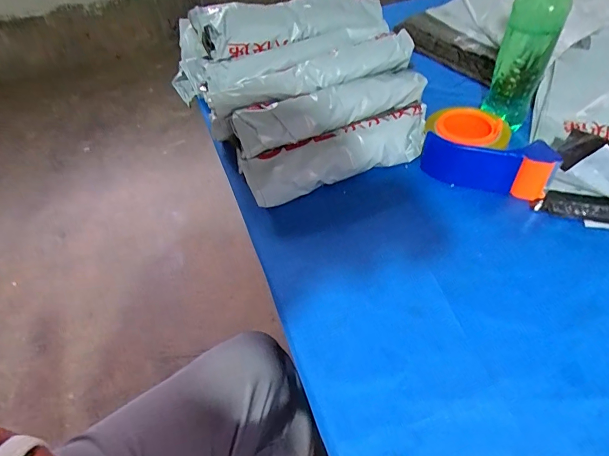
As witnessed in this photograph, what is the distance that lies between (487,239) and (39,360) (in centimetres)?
117.7

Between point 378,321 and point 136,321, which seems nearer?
point 378,321

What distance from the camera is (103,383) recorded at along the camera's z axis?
1.046m

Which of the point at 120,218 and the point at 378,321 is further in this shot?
the point at 120,218

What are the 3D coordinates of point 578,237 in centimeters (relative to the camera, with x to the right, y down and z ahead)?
(30.6, 1.1, 44.7)

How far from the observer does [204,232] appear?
1.359m

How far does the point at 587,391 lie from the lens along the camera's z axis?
33.8 cm

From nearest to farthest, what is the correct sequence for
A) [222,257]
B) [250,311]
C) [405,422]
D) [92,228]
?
[405,422], [250,311], [222,257], [92,228]

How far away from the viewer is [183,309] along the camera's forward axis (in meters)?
1.188

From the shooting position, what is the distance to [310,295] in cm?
42.4

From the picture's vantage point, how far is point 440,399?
34.6 cm

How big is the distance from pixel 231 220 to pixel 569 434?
44.80 inches

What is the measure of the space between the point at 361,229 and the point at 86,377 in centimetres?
95.4

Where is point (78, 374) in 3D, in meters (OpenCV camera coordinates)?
(-0.599, 0.387, 1.059)

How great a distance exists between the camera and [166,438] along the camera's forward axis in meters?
0.440

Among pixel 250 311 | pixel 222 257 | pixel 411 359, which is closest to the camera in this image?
pixel 411 359

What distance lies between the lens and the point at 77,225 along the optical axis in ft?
4.738

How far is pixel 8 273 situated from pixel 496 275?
140.0cm

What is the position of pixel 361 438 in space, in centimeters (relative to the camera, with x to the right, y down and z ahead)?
(4.7, 17.4, 32.9)

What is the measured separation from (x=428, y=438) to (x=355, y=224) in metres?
0.236

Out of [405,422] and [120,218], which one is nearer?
[405,422]

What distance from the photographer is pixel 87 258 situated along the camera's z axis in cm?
136.2

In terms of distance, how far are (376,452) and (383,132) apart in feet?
1.194
